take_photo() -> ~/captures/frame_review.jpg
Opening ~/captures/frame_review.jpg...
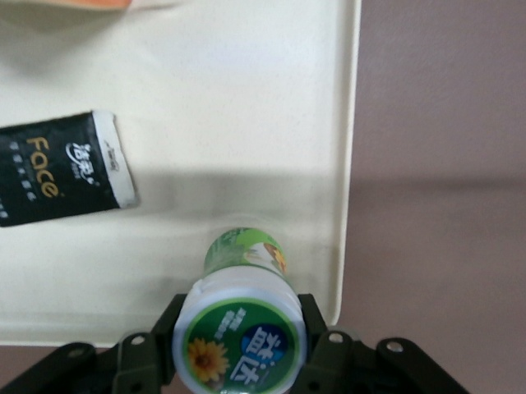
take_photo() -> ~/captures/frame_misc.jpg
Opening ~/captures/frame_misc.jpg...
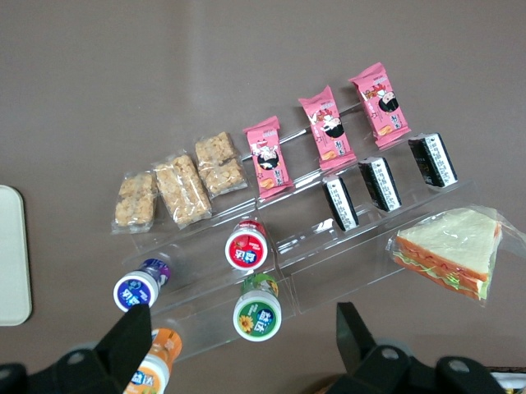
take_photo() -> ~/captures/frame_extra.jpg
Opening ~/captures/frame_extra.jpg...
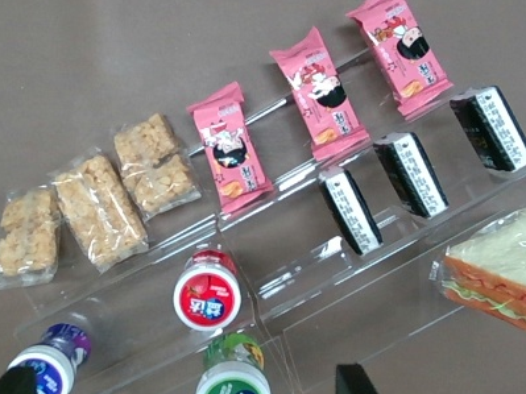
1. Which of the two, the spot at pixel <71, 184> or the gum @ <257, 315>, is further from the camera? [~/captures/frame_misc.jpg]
the spot at pixel <71, 184>
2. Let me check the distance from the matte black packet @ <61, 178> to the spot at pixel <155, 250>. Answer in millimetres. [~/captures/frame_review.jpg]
68 millimetres
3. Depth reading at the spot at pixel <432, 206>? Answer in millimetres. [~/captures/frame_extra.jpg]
447 millimetres
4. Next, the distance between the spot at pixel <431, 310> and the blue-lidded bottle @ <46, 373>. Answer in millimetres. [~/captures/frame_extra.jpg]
422 millimetres
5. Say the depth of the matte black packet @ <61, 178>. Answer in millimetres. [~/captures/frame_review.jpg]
170 millimetres
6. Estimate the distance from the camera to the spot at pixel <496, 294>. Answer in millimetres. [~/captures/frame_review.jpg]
209 millimetres
